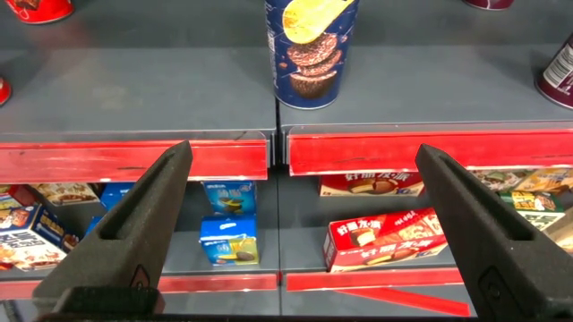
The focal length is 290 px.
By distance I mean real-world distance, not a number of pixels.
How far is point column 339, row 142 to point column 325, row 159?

0.021m

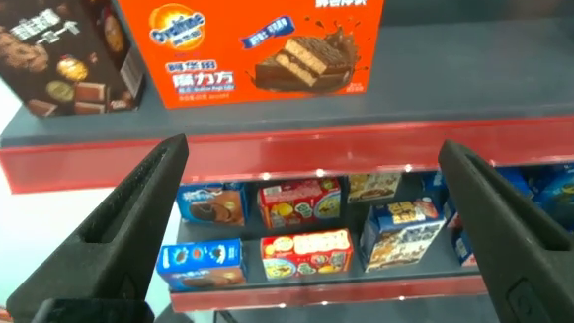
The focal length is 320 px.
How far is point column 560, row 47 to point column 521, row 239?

0.313m

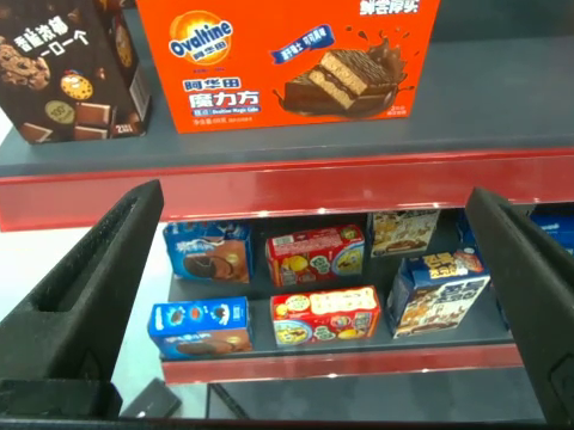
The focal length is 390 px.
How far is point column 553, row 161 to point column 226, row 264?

0.459m

